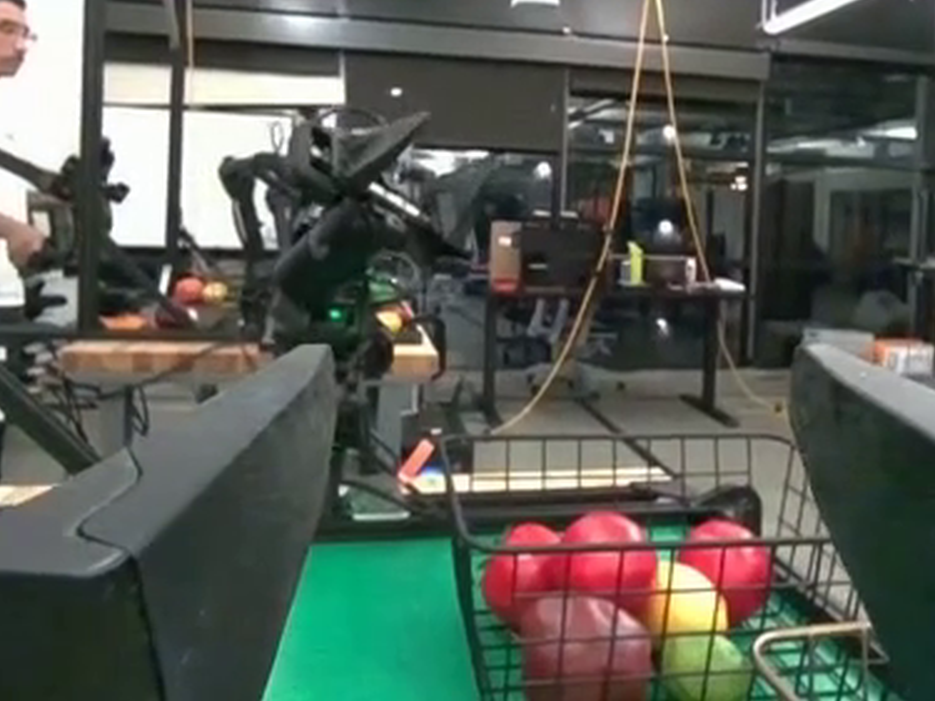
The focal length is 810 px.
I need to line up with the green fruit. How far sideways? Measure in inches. 4.0 in to the right
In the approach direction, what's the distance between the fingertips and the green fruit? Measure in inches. 10.0 in
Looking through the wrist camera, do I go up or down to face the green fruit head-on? Down
